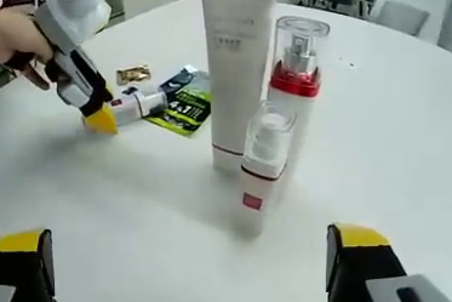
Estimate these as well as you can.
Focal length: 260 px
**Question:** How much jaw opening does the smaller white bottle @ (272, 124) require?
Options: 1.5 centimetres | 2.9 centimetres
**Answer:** 2.9 centimetres

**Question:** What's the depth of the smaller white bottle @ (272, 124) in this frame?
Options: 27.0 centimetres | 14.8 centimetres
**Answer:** 14.8 centimetres

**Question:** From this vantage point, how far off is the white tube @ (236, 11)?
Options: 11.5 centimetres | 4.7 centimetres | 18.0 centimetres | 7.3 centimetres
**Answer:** 18.0 centimetres

